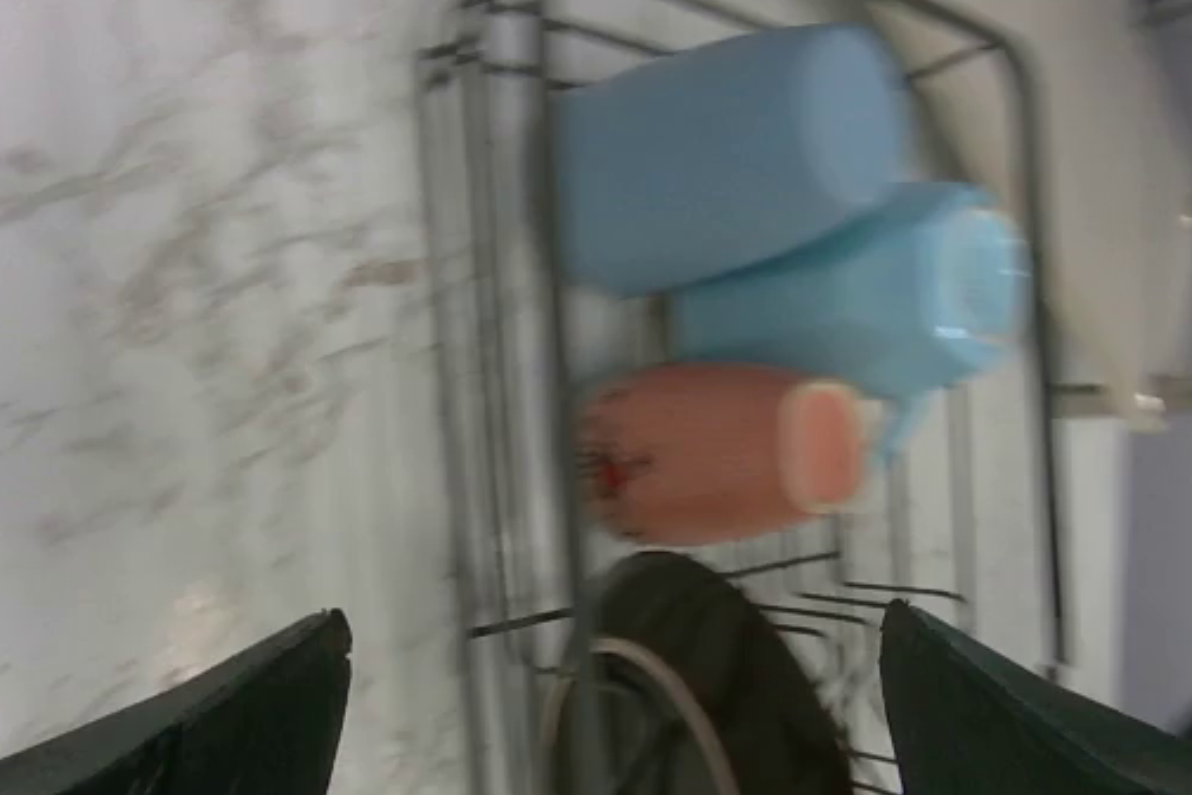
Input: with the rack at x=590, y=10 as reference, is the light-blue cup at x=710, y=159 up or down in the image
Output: Down
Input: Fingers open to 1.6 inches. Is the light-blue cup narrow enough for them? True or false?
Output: False
